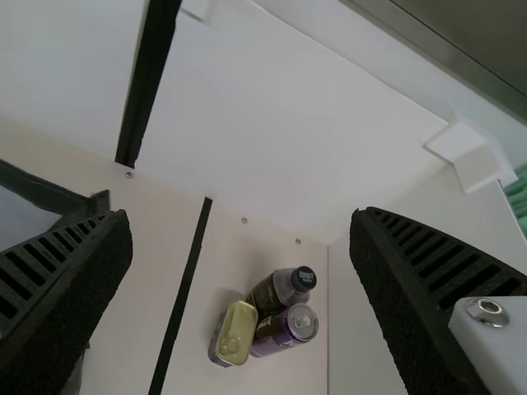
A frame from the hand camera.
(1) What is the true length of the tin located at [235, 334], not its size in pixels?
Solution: Taking its longest dimension, the tin located at [235, 334] measures about 0.102 meters.
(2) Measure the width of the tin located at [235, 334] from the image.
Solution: Side to side, the width of the tin located at [235, 334] is about 0.056 meters.
